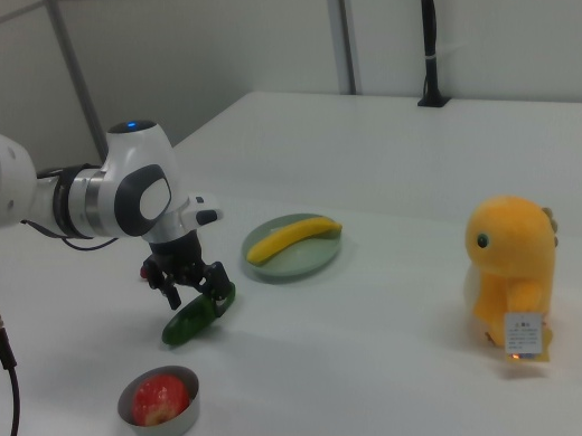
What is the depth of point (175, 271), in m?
1.105
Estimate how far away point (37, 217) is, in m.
0.910
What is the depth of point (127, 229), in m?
0.912
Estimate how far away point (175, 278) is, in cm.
111.7
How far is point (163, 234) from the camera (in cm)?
102.3
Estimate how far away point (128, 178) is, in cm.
90.8
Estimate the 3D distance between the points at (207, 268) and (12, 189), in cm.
41.5
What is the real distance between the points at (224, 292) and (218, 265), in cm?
4.7
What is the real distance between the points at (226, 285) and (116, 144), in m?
0.291
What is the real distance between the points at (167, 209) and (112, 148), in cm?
12.2
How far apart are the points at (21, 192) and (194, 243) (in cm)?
38.1
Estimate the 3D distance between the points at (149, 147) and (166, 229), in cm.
13.3
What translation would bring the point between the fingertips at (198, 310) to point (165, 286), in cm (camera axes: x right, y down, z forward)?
-5.2, -4.1, -2.0
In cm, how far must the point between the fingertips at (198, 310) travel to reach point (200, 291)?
7.3
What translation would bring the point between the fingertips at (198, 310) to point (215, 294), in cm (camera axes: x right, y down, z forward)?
3.8, -3.1, -5.5
